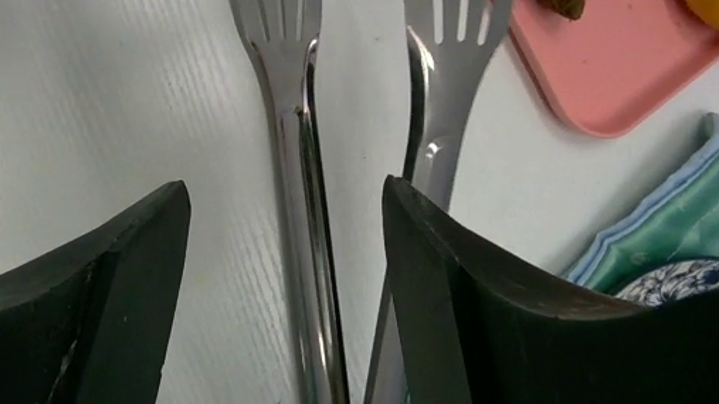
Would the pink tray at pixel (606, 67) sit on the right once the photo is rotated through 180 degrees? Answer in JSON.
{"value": "no"}
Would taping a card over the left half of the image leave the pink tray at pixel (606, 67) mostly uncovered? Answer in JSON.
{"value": "yes"}
